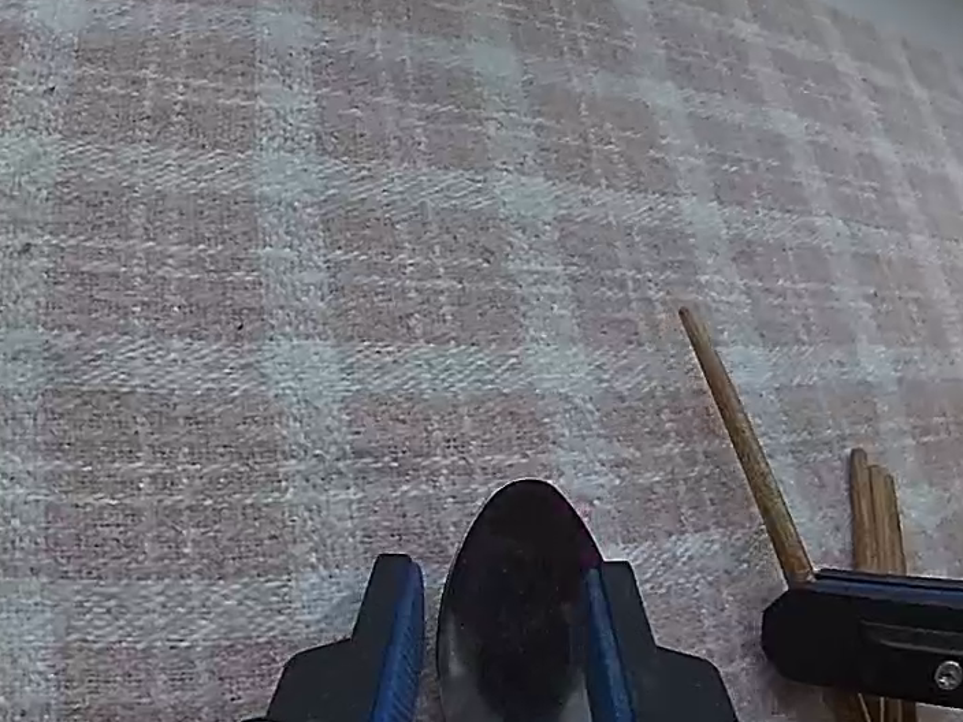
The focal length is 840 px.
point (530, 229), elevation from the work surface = 0.000 m
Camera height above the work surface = 0.125 m
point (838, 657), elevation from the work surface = 0.017 m
